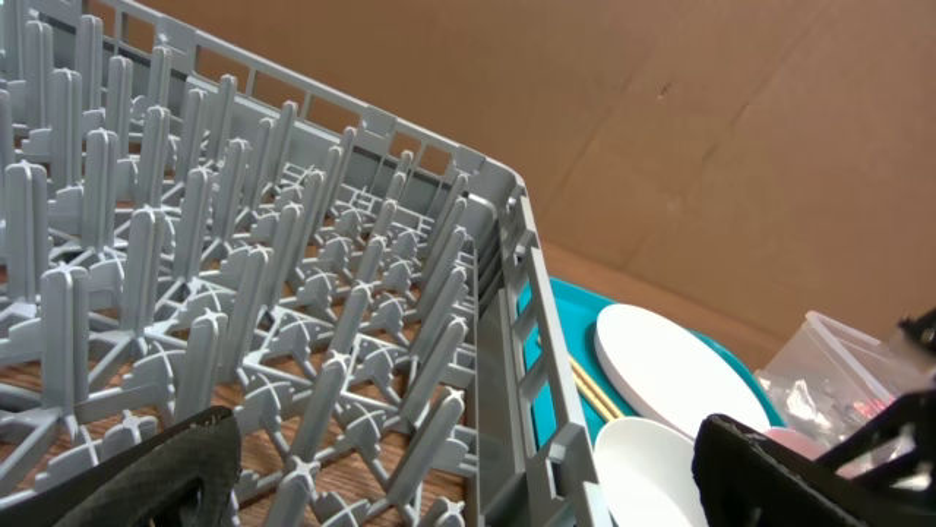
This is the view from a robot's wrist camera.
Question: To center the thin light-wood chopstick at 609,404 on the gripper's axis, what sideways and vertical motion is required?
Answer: 11.3 cm to the right, 20.1 cm down

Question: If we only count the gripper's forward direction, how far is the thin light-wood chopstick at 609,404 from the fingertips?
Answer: 22.7 cm

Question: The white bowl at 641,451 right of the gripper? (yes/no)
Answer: yes

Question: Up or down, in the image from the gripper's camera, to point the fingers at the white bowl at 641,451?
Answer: down

